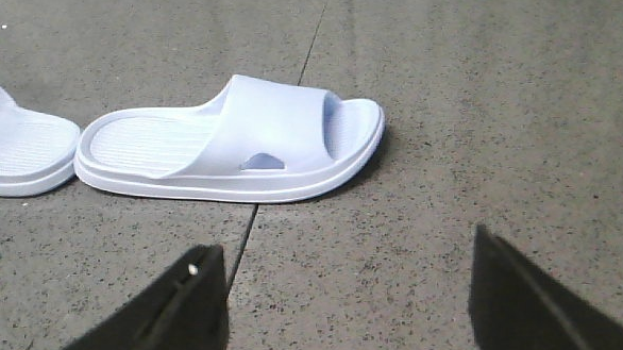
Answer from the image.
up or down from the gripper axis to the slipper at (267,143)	Down.
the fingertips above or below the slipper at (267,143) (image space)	Below.
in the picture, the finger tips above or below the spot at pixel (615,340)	Above.
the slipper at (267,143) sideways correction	Left: 5.4 centimeters.
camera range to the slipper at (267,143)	37.4 centimeters.
